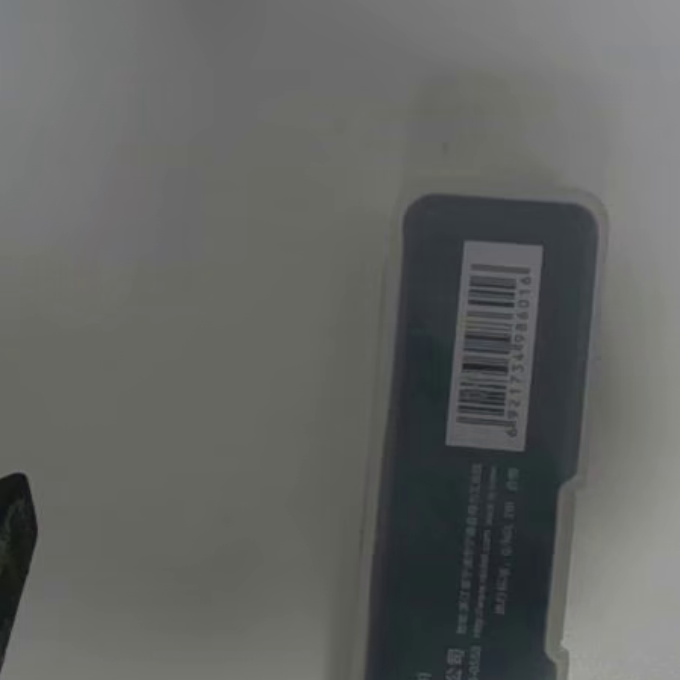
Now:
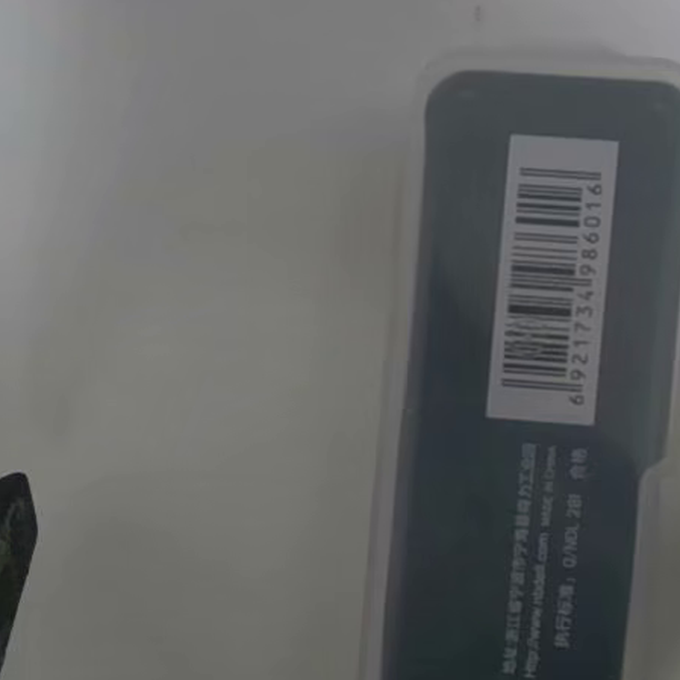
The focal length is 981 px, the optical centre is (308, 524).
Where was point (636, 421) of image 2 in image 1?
[555, 448]
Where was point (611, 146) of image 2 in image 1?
[537, 249]
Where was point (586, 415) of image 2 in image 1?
[519, 444]
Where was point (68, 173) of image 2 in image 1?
[135, 260]
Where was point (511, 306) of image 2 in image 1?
[464, 364]
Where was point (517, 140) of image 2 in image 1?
[468, 244]
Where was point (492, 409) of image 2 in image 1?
[450, 439]
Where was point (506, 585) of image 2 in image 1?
[460, 568]
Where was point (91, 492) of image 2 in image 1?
[148, 501]
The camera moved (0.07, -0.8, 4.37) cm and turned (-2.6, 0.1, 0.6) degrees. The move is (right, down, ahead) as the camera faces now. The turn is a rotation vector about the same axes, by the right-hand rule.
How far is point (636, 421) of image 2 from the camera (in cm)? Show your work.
Match in image 1: (555, 448)
Lens distortion: small
With the camera's turn undone = (555, 448) rotated by (2.6, -0.1, -0.6) degrees = (553, 400)
Shift in x = 553 − 636 = -83 px
Pixels from centre = 553 − 308 = 245 px
Depth = (focal length × move right − pixels from centre × move ahead) / shift = (981 × 0.07 − 245 × 4.37) / (-83) = (68.67 − 1070.65) / (-83) = -1001.98 / (-83) = 12.1 cm
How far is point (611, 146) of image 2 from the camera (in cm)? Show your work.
Match in image 1: (537, 249)
Lens distortion: small
With the camera's turn undone = (537, 249) rotated by (2.6, -0.1, -0.6) degrees = (535, 198)
Shift in x = 535 − 611 = -76 px
Pixels from centre = 535 − 308 = 227 px
Depth = (focal length × move right − pixels from centre × move ahead) / shift = (981 × 0.07 − 227 × 4.37) / (-76) = (68.67 − 991.99) / (-76) = -923.32 / (-76) = 12.1 cm
